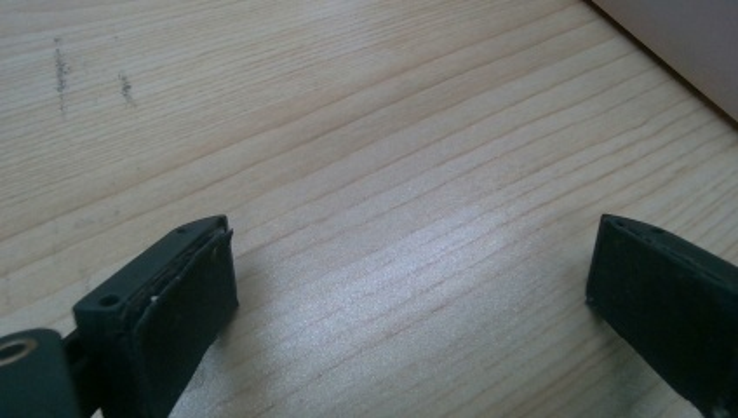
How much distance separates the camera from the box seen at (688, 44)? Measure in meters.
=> 0.130
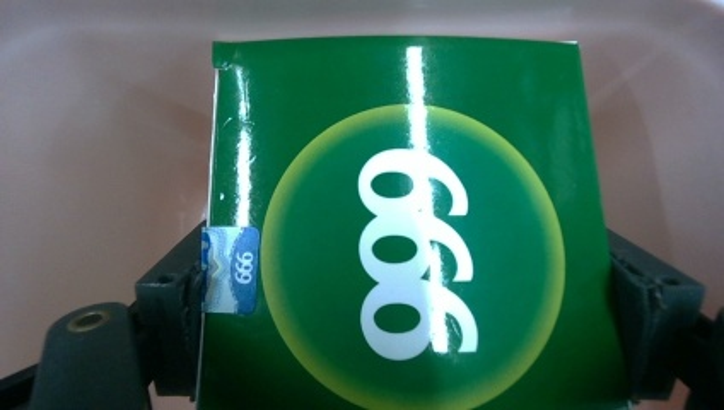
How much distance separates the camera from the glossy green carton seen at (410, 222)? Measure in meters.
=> 0.073
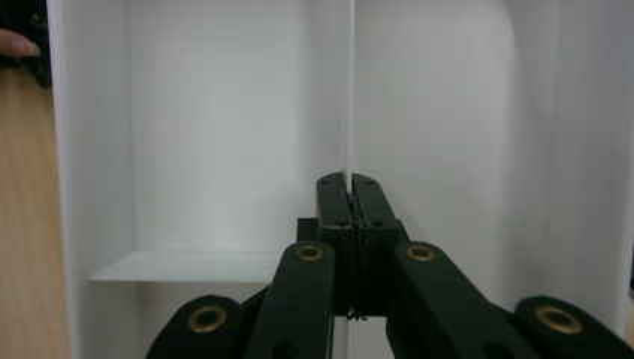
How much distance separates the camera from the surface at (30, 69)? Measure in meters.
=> 0.324
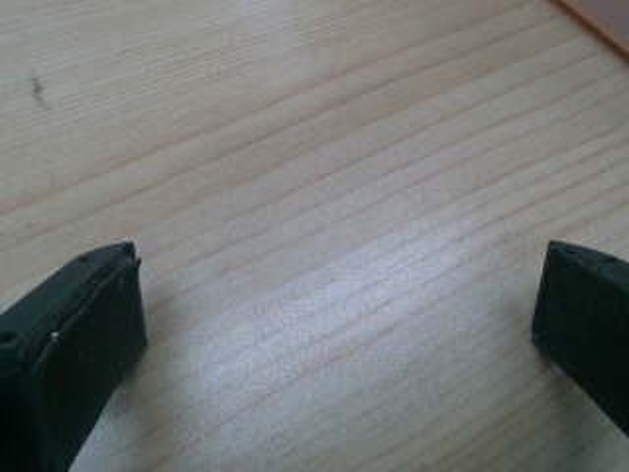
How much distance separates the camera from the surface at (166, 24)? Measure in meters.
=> 0.149
